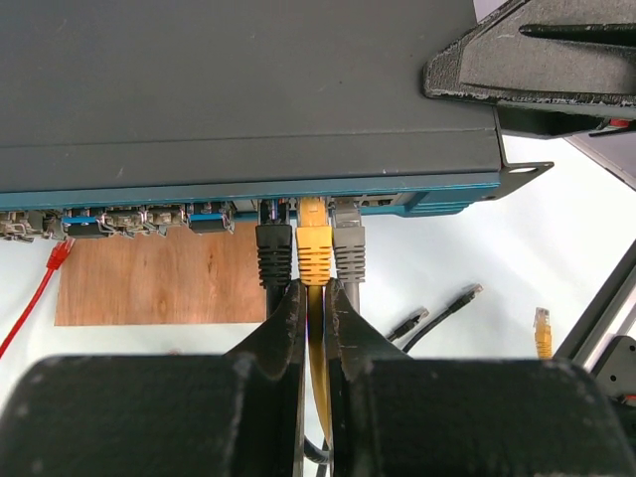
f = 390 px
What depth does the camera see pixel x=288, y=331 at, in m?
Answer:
Depth: 0.093 metres.
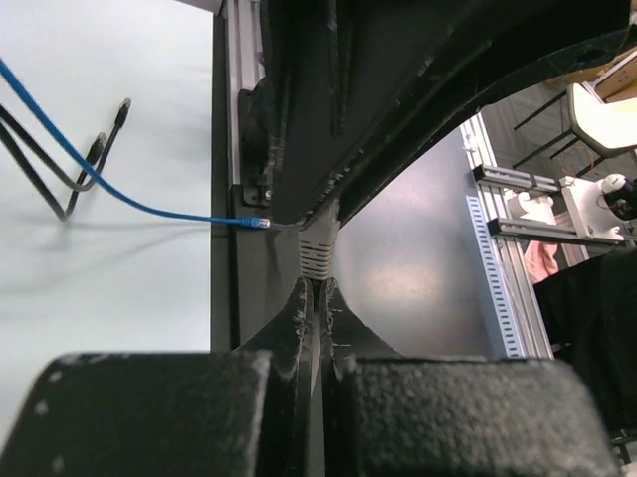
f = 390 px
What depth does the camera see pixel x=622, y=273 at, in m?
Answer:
Depth: 0.820 metres.
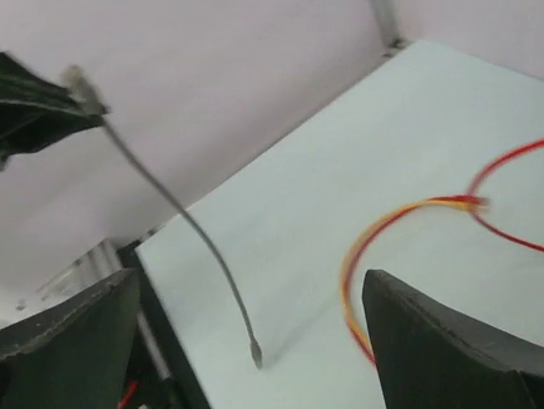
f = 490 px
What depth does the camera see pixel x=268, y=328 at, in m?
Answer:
Depth: 0.689 metres.
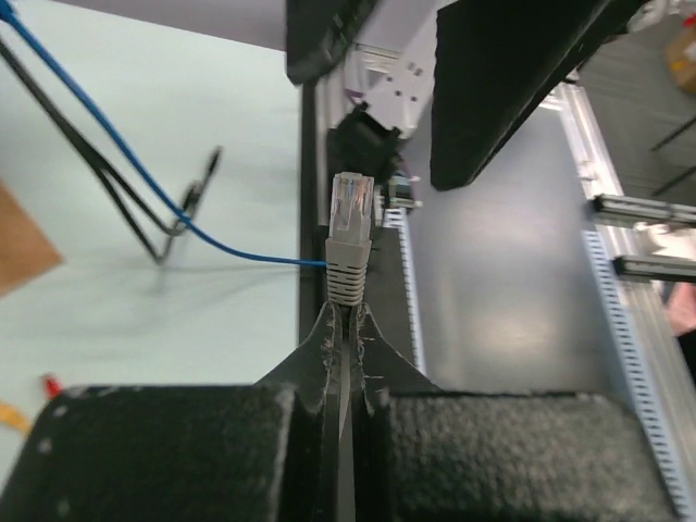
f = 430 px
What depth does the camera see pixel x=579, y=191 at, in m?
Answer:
Depth: 0.769 metres.
